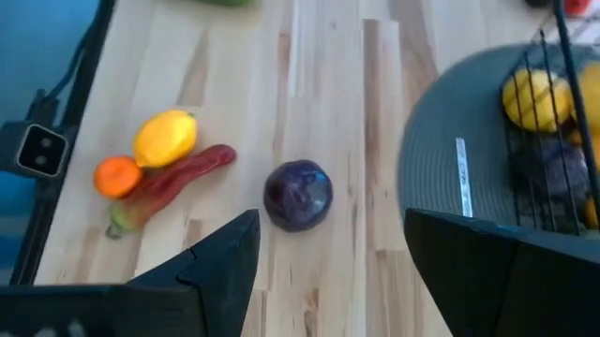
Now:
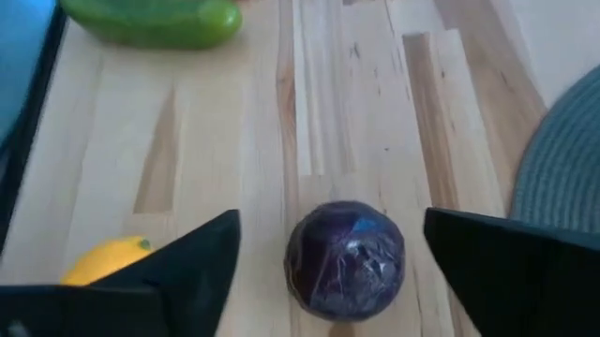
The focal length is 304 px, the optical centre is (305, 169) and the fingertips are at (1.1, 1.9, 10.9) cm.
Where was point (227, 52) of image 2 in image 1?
[246, 12]
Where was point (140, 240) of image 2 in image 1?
[189, 112]
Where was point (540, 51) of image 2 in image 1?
[443, 42]
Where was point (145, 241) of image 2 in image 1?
[191, 113]
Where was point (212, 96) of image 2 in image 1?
[234, 39]
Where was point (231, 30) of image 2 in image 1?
out of view
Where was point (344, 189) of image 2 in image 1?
[314, 112]
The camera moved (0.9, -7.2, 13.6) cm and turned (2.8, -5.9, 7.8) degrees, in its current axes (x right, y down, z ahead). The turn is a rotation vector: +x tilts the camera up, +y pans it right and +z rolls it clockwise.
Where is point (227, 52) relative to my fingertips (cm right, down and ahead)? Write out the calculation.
In image 1: (246, 12)
Lens distortion: small
Corrected for the turn = (246, 12) rotated by (-2.8, 5.9, -7.8) degrees = (260, 40)
Parallax in x = 260 - 227 = 33 px
Pixels from centre = 260 - 305 = -45 px
Depth = (focal length · move right - pixels from centre · move ahead) / parallax = (304 · 0.9 - (-45) · 13.6) / 33 = (273.6 - (-612)) / 33 = 885.6 / 33 = 26.8 cm
Right of the camera ≈ -7.0 cm
Down from the camera ≈ -10.4 cm
Offset = (right, down, depth) - fingertips = (-7.0, -10.4, 26.8) - (1.1, 1.9, 10.9) = (-8.1, -12.3, 15.9) cm
Between the fingers? no
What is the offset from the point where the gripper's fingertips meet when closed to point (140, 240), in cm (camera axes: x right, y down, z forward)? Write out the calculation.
In image 1: (189, 112)
Lens distortion: small
Corrected for the turn = (189, 112) rotated by (-2.8, 5.9, -7.8) degrees = (219, 142)
Parallax in y = 142 - 240 = -98 px
Pixels from centre = 142 - 169 = -27 px
Depth = (focal length · move down - pixels from centre · move ahead) / parallax = (304 · (-7.2) - (-27) · 13.6) / (-98) = (-2188.8 - (-367.2)) / (-98) = -1821.6 / (-98) = 18.6 cm
Right of the camera = (x - centre x) · depth / focal length = (140 - 305) · 18.6 / 304 = -10.1 cm
Down from the camera = (y - centre y) · depth / focal length = (240 - 169) · 18.6 / 304 = 4.3 cm
Offset = (right, down, depth) - fingertips = (-10.1, 4.3, 18.6) - (1.1, 1.9, 10.9) = (-11.2, 2.4, 7.7) cm
Between the fingers? no
